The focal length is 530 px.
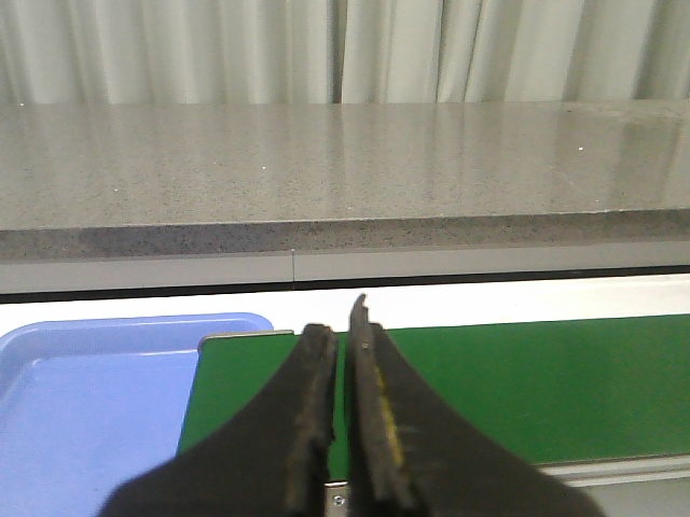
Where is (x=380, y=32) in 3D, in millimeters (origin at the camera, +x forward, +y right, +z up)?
(1113, 71, 423)

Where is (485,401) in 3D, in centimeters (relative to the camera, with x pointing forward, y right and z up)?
(38.5, 10.1, -12.1)

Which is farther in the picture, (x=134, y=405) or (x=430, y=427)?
(x=134, y=405)

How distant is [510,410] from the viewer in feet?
1.234

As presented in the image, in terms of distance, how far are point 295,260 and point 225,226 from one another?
0.091 metres

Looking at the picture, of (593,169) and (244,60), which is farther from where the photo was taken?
(244,60)

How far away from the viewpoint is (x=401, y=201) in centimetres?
66.5

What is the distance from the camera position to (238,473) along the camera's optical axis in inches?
2.48

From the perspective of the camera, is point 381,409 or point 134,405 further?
point 134,405

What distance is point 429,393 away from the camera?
0.278 ft

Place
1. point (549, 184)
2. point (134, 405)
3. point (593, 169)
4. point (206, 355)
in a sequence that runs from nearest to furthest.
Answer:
point (206, 355) < point (134, 405) < point (549, 184) < point (593, 169)

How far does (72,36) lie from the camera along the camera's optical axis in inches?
42.91

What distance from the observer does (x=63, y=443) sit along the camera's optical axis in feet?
1.416

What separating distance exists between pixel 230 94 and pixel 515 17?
637 mm

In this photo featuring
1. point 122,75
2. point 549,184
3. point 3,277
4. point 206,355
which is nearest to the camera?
point 206,355

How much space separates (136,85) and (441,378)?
0.971m

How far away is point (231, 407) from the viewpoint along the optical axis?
15.00 inches

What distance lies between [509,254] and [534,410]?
0.300 m

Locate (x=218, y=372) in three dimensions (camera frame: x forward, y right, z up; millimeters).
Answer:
(413, -99, -107)

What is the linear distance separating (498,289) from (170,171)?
474 mm

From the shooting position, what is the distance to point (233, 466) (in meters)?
0.064

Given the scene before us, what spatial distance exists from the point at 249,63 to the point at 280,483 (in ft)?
3.663

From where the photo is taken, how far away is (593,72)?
1209mm
